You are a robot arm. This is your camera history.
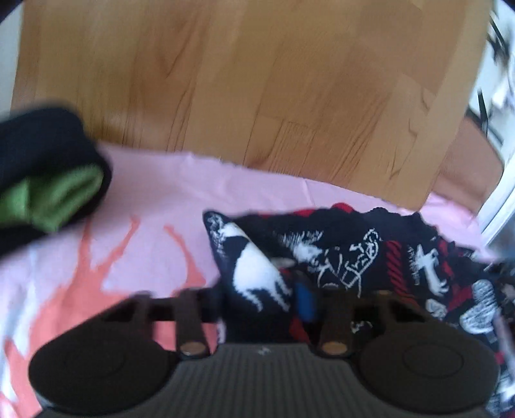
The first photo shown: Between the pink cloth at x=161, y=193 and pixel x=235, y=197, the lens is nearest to the pink cloth at x=161, y=193.
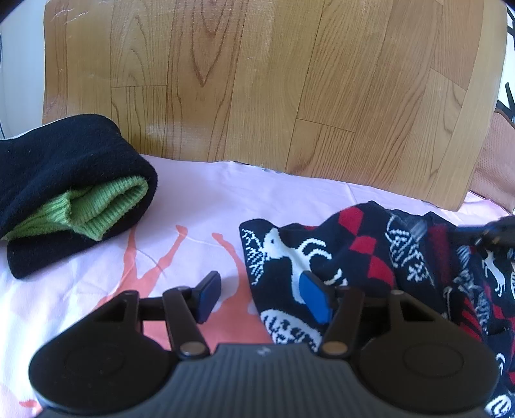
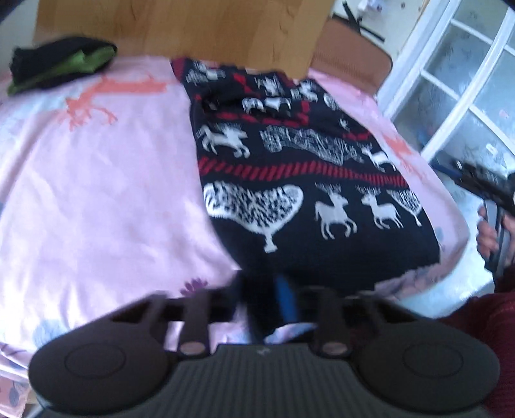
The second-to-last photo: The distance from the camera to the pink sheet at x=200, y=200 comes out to 24.2 centimetres.
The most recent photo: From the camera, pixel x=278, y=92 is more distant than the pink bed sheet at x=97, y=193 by 20.1 centimetres.
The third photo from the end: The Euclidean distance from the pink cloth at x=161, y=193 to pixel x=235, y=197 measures 8.1 centimetres.
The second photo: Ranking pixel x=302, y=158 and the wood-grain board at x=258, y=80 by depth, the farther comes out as pixel x=302, y=158.
